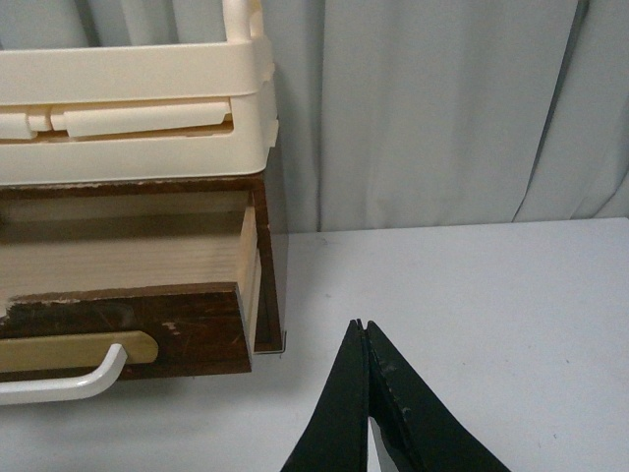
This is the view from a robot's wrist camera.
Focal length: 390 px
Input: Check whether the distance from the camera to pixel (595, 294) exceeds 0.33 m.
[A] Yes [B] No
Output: A
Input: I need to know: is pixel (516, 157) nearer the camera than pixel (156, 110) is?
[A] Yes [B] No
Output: B
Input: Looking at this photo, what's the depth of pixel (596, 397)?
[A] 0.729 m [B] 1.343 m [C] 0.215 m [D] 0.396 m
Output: D
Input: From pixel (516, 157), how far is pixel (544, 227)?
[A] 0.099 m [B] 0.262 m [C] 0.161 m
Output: C
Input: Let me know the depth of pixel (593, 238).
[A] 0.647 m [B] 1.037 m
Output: A
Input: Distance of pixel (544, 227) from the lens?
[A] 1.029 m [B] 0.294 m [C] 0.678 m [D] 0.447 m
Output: C
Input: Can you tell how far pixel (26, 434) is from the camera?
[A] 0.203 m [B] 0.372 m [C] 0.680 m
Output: B
